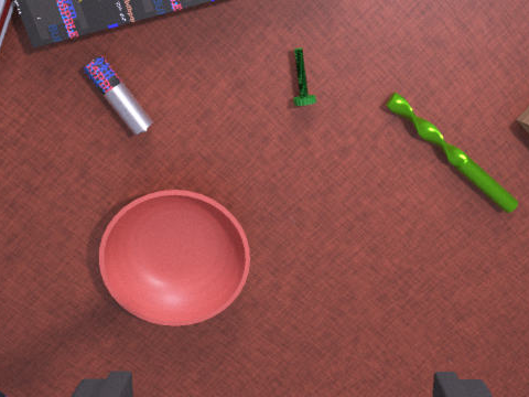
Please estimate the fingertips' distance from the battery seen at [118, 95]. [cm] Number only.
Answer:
25.6
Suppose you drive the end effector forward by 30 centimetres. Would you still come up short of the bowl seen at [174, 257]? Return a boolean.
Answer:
False
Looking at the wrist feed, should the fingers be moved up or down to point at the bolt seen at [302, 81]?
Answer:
up
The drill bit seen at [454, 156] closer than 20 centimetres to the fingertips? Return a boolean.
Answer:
False
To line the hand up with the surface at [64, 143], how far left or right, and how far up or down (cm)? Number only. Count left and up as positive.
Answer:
14.0, 2.7
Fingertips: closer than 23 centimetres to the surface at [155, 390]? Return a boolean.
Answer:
False
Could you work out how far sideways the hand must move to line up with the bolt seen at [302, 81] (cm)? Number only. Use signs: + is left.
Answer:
-1.1
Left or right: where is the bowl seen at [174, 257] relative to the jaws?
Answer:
left
